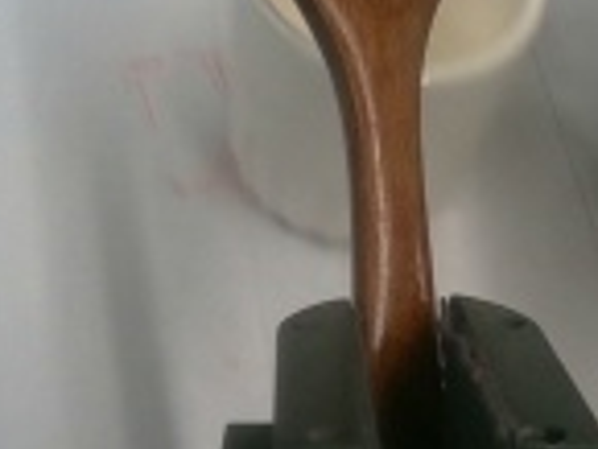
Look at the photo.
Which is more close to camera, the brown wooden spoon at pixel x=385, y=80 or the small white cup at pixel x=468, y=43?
brown wooden spoon

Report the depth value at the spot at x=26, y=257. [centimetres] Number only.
22.1

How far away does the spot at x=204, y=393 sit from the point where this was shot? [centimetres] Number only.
20.8

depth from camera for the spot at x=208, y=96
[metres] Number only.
0.251

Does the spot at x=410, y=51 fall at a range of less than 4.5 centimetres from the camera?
Nope

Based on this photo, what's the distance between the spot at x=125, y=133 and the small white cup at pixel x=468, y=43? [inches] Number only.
3.9

